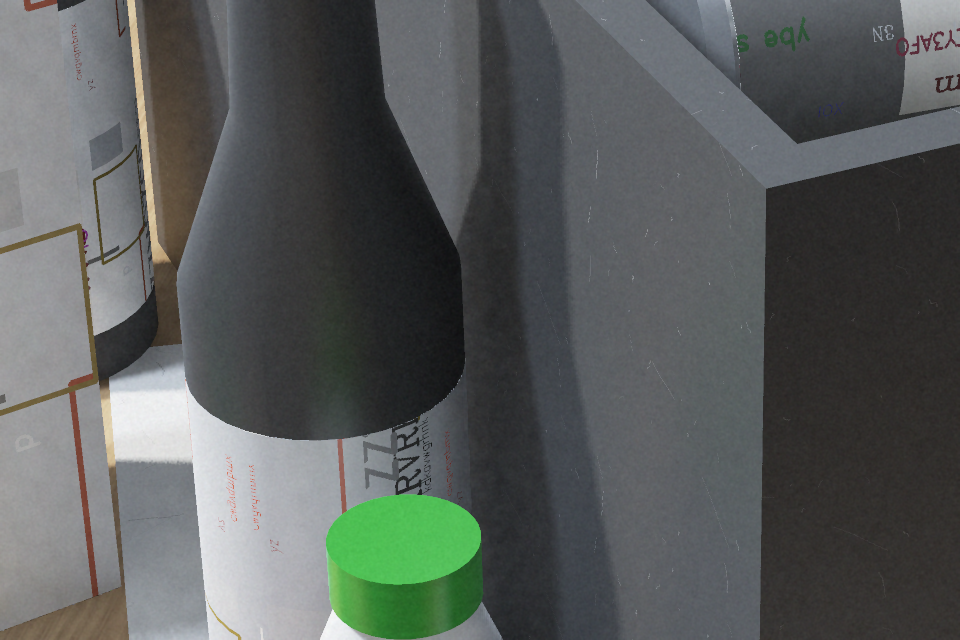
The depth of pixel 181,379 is 919 millimeters.
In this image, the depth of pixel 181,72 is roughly 911 millimeters.
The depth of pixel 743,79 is 657 millimeters.
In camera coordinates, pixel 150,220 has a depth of 1000 millimeters.
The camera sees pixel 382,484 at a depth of 691 millimeters.
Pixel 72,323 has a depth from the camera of 794 millimeters.
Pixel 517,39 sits 650 millimeters from the camera.
